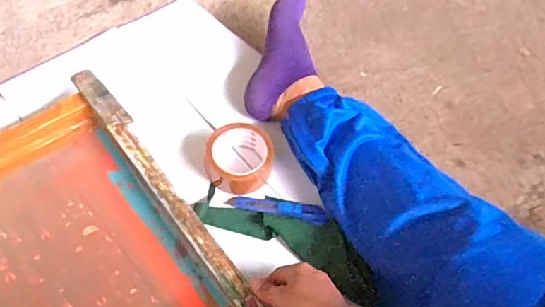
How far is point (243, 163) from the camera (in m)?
0.735
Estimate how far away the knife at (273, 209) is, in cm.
74.6
